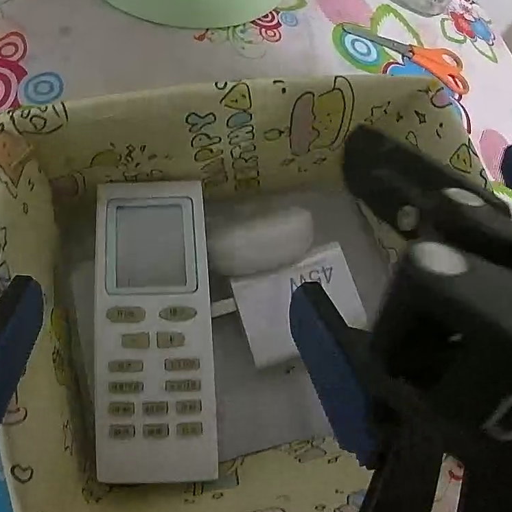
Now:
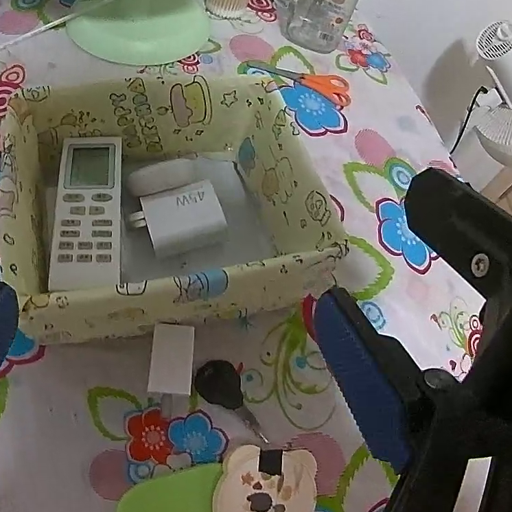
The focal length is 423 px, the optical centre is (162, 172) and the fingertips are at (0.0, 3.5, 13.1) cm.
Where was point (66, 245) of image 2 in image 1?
[121, 409]
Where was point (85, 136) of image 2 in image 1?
[136, 180]
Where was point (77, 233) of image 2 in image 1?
[139, 385]
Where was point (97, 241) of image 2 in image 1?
[175, 400]
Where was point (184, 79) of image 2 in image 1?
[318, 84]
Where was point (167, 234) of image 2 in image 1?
[276, 345]
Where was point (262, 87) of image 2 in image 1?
[428, 97]
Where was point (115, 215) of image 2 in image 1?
[204, 347]
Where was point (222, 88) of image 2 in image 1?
[372, 97]
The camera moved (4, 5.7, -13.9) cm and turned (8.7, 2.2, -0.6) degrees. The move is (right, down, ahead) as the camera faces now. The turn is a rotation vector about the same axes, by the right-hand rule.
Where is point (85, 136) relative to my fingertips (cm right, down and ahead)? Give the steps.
Same point in image 1: (136, 180)
Lens distortion: small
With the camera's turn undone = (136, 180) rotated by (-8.7, -2.2, 0.6) degrees = (119, 245)
Parallax in y = 245 - 136 = 109 px
Pixels from centre = 245 - 172 = 73 px
Depth = (focal length · move down - pixels from centre · move ahead) / parallax = (423 · 5.7 - 73 · (-13.9)) / 109 = (2411.1 - (-1014.7)) / 109 = 3425.8 / 109 = 31.4 cm
Right of the camera = (x - centre x) · depth / focal length = (85 - 162) · 31.4 / 423 = -5.7 cm
Down from the camera = (y - centre y) · depth / focal length = (136 - 172) · 31.4 / 423 = -2.7 cm
From the fingertips = (right, down, depth) - fingertips = (-5.7, -2.7, 31.4) - (0.0, 3.5, 13.1) = (-5.7, -6.2, 18.3) cm
Between the fingers? no
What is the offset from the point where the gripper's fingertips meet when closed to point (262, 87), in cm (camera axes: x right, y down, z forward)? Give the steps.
Same point in image 1: (428, 97)
Lens distortion: too large to triangulate
Depth ≈ 31.2 cm
Right of the camera ≈ 7.6 cm
Down from the camera ≈ -6.5 cm
From the fingertips = (right, down, depth) - fingertips = (7.6, -6.5, 31.2) - (0.0, 3.5, 13.1) = (7.6, -10.0, 18.1) cm
Between the fingers? no
